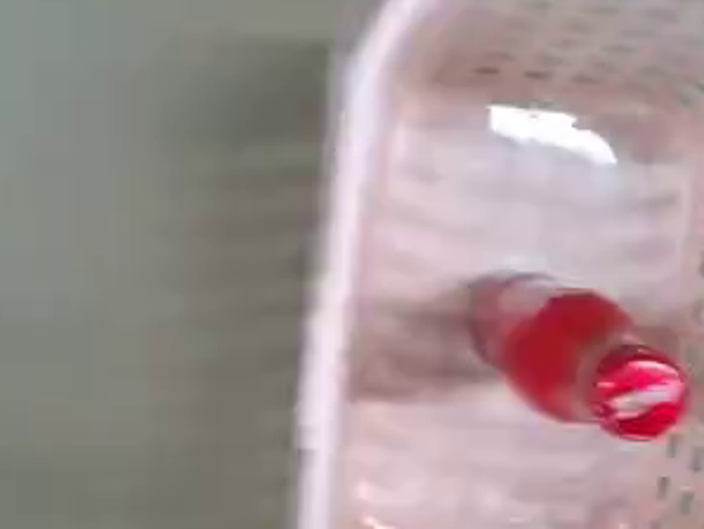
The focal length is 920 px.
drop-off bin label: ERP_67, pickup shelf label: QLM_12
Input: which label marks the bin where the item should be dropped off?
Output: ERP_67
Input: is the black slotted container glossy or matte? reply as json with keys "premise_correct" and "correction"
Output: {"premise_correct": false, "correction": "the slotted container isn't black, it's a pale pinkish white"}
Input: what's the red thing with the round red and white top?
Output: it's a bottle, seen from above.
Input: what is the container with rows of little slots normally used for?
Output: it's used for holding and carrying things.
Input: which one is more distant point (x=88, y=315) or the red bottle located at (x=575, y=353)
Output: Point (x=88, y=315).
